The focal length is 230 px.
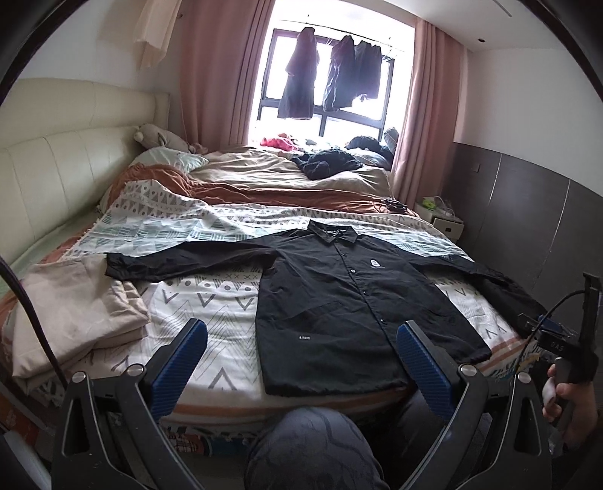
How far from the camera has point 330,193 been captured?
1164mm

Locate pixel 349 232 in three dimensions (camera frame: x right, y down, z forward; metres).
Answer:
(0.184, -0.082, 0.839)

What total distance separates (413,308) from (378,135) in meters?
2.656

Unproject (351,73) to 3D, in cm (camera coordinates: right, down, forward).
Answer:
(47.8, -168.2, 162.3)

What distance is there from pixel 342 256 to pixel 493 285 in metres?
0.534

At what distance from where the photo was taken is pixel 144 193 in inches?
30.25

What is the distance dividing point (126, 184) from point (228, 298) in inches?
31.31

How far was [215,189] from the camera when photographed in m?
1.002

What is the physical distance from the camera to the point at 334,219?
998 mm

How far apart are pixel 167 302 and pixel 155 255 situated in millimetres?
184

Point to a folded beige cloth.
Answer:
(75, 309)

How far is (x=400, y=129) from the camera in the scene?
166.2cm

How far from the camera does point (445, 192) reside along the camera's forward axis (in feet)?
6.309

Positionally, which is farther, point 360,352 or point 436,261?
point 436,261

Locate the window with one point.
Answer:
[322,72]

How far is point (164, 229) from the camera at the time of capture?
0.683 metres

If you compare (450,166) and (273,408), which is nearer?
(273,408)

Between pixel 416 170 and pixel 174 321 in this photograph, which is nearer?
pixel 174 321

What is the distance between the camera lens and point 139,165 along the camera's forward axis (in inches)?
34.54
